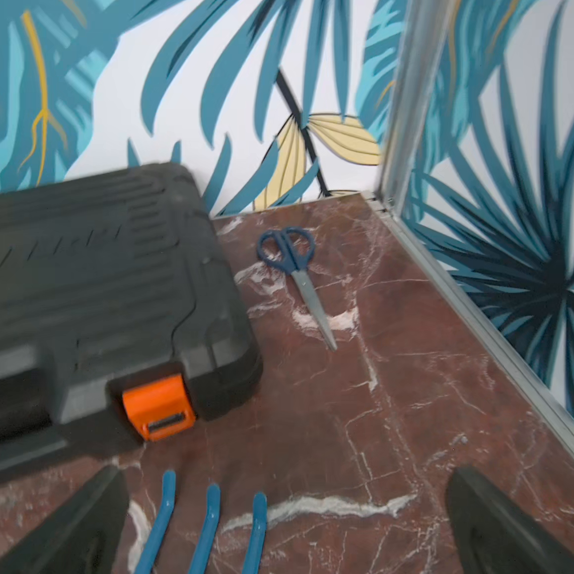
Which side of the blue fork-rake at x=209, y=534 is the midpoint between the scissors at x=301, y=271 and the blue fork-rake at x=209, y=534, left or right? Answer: right
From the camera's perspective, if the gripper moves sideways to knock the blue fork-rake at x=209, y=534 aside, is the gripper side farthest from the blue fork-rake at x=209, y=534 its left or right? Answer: right
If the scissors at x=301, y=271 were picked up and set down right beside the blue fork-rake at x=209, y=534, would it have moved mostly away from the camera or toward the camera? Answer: toward the camera
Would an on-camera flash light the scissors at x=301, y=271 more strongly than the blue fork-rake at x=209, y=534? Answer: no
